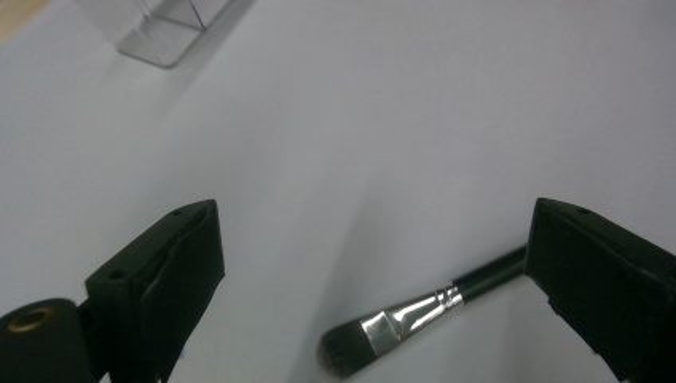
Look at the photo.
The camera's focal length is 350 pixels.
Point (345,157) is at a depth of 7.9 inches.
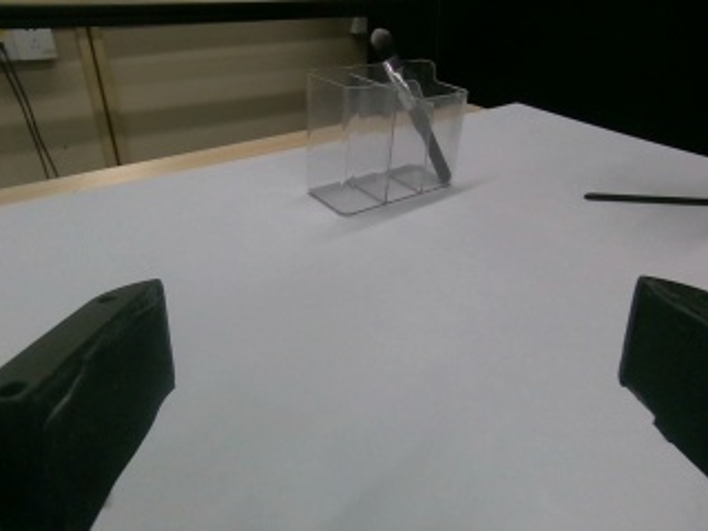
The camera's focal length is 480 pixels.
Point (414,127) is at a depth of 15.0 inches.
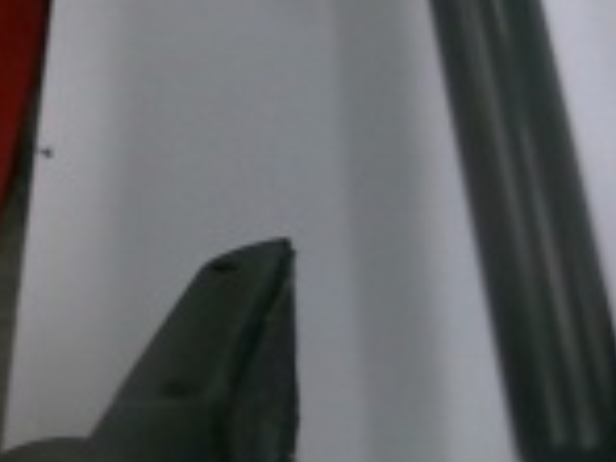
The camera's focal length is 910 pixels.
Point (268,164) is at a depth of 6.6 inches.
